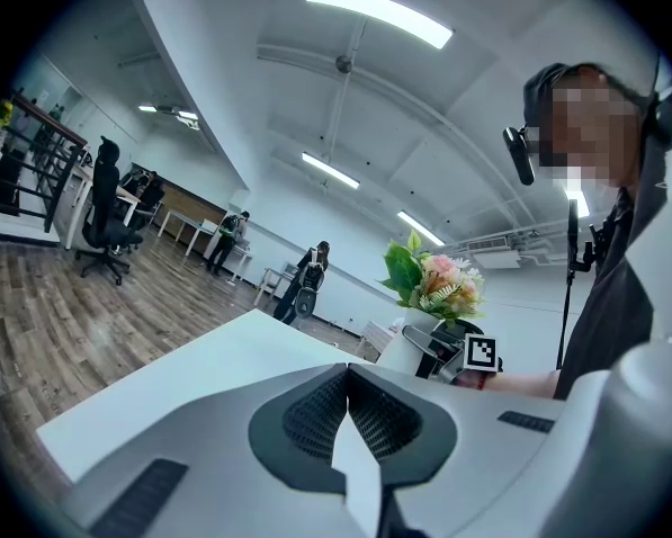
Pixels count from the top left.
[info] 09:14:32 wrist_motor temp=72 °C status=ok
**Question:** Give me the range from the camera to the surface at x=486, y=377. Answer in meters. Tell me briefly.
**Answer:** Estimated at 0.20m.

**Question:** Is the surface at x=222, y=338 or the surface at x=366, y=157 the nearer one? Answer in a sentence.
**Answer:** The surface at x=222, y=338 is closer to the camera.

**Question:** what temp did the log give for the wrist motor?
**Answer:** the log gives 72 °C for the wrist motor.

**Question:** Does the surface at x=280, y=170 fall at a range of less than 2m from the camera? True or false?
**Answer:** False.

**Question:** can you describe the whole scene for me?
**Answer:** it's a big bright room with white walls, a wood-look floor and long ceiling lights, seen over a gripper by a white tabletop. a person in dark clothes and a cap is close by on the right, near a bunch of pink and white flowers. further back there are desks, a black office chair and a few other people.

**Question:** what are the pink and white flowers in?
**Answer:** they're in a white vase.

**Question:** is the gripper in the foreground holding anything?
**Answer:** i can't make out any object in its jaws, just a white patch between them that could be the table behind.

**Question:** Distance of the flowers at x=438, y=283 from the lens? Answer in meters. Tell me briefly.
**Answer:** 0.31m.

